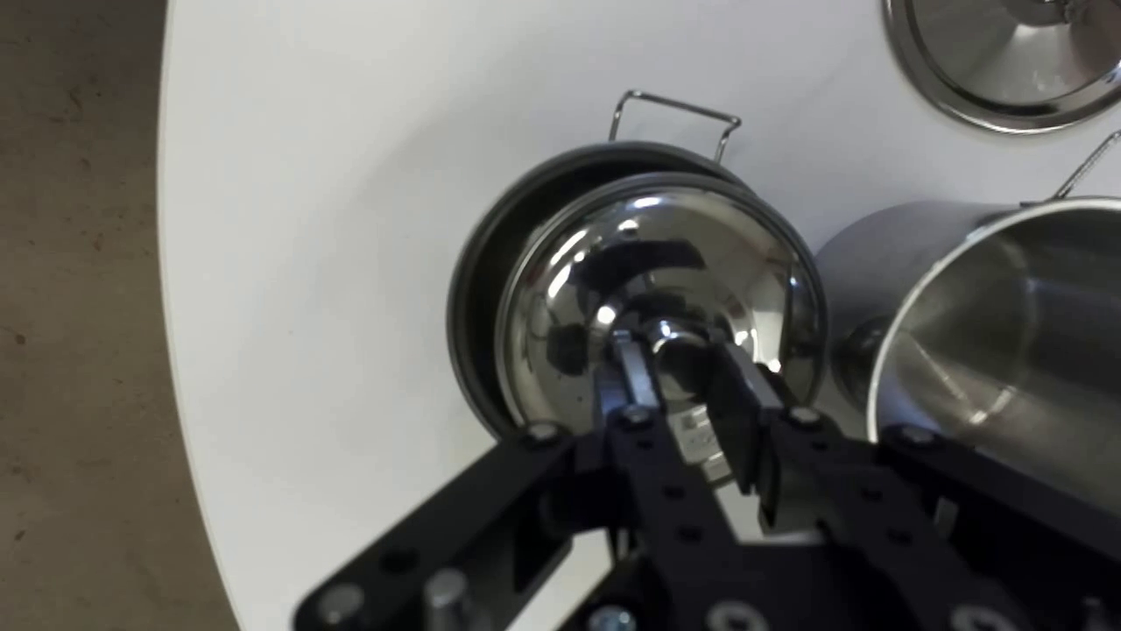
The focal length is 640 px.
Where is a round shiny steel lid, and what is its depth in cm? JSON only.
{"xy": [667, 257], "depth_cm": 17.8}
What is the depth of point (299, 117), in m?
0.210
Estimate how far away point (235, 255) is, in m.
0.220
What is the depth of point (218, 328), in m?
0.225
